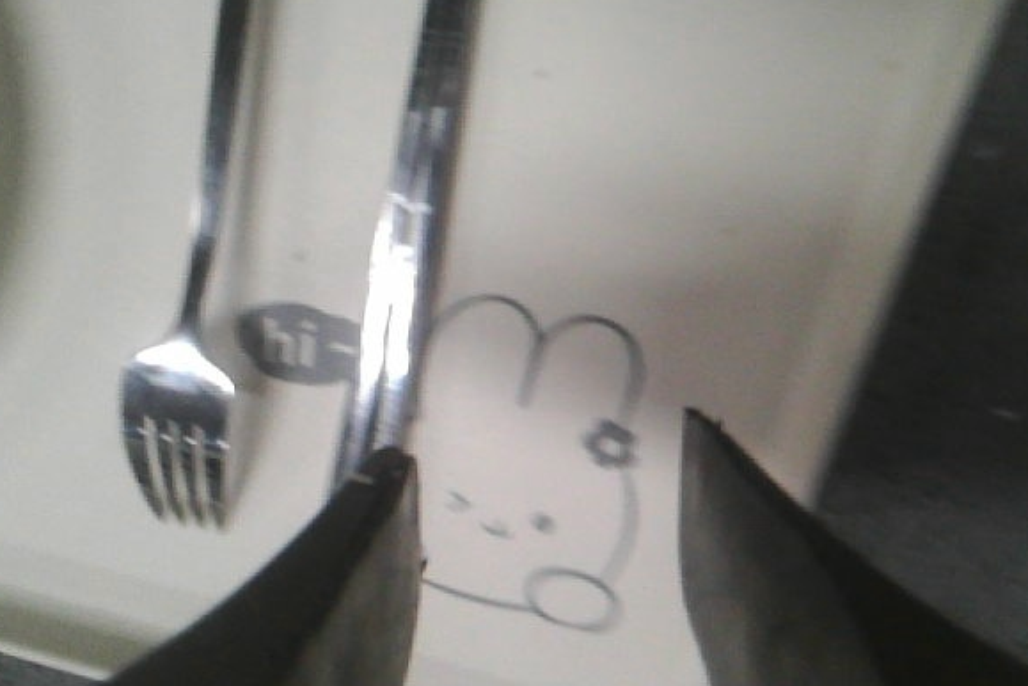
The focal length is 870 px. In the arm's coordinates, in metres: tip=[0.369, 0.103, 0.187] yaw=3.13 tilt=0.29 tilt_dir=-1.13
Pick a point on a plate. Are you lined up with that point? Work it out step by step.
Plate: pixel (730, 55)
Going straight down, the gripper lands at: (599, 385)
Error right in the image ≈ 0.027 m
Error up in the image ≈ 0.067 m
Image right, in the arm's axes = (cos(yaw), sin(yaw)) = (cos(3.13), sin(3.13)) = (-1.000, 0.012)
Image up, in the arm's axes = (-sin(yaw), cos(yaw)) = (-0.012, -1.000)
Move = error right · image right + error up · image up = 0.027 · (-1.000, 0.012) + 0.067 · (-0.012, -1.000) = (-0.028, -0.067) m
Goal = tip + move = (0.369, 0.103) + (-0.028, -0.067) = (0.341, 0.036) m
Length of the move = √((-0.028)² + (-0.067)²) = 0.073 m
Lined up (within 0.02 m)? 0.073 ≥ 0.02, so no
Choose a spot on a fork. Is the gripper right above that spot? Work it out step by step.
Fork: pixel (178, 395)
Going straight down, the gripper lands at: (599, 385)
Error right in the image ≈ -0.086 m
Error up in the image ≈ 0.001 m
Image right, in the arm's axes = (cos(yaw), sin(yaw)) = (cos(3.13), sin(3.13)) = (-1.000, 0.012)
Image up, in the arm's axes = (-sin(yaw), cos(yaw)) = (-0.012, -1.000)
Move = error right · image right + error up · image up = -0.086 · (-1.000, 0.012) + 0.001 · (-0.012, -1.000) = (0.086, -0.002) m
Goal = tip + move = (0.369, 0.103) + (0.086, -0.002) = (0.455, 0.101) m
Length of the move = √(0.086² + (-0.002)²) = 0.086 m
Lined up (within 0.02 m)? 0.086 ≥ 0.02, so no
